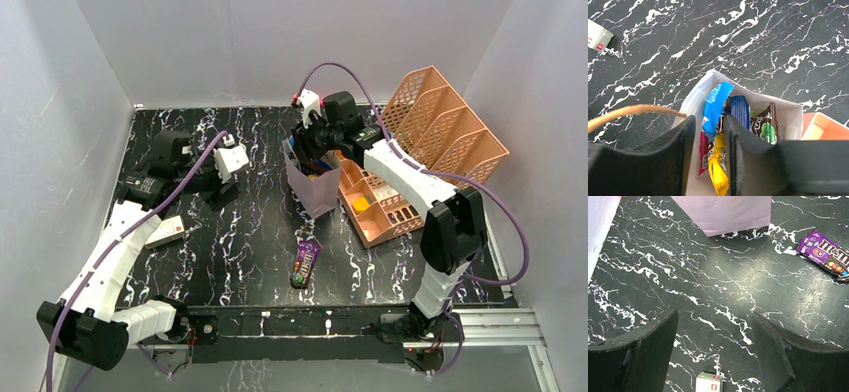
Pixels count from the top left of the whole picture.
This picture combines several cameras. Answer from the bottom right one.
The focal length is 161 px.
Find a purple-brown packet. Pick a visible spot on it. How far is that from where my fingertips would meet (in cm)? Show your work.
Where the fingertips would meet: pixel (713, 315), depth ≈ 14.9 cm
Purple-brown packet: pixel (826, 253), depth ≈ 30.5 cm
Forward = object depth − fingertip depth = 30.5 − 14.9 = 15.6 cm
Right of the fingertips ≈ 21.7 cm
Down from the fingertips ≈ -10.0 cm
Distance = √(forward² + right² + down²) = √(15.6² + 21.7² + (-10.0)²) = 28.5 cm
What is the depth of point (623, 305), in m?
0.463
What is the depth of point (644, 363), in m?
0.083
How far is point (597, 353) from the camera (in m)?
0.050
